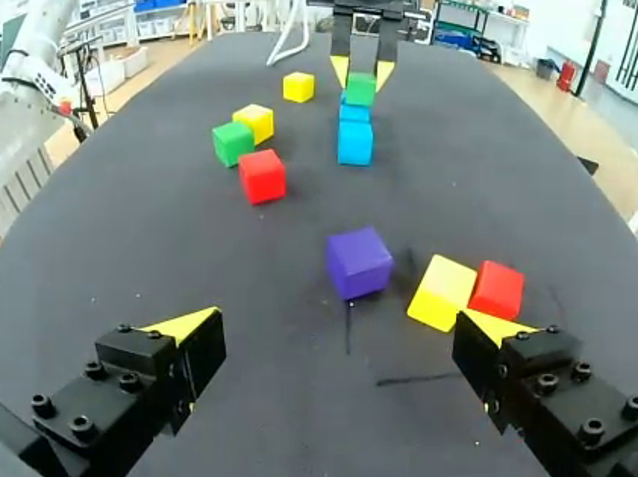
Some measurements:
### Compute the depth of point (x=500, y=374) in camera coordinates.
6.8 cm

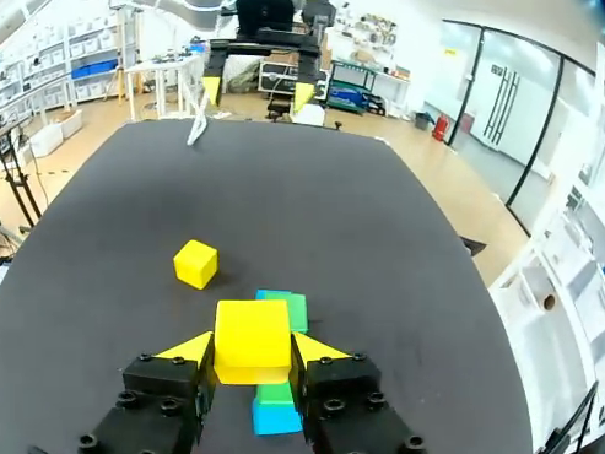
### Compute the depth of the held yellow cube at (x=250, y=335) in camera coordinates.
9.0 cm

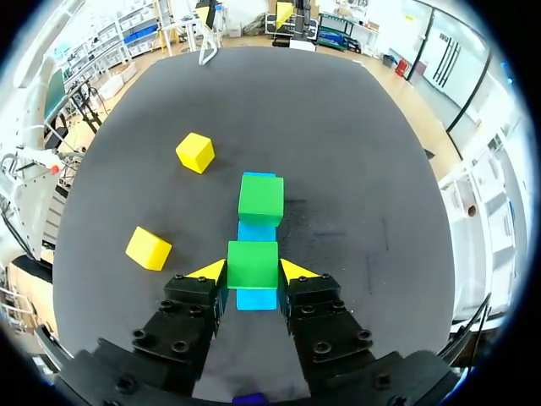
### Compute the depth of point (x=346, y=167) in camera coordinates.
20.3 cm

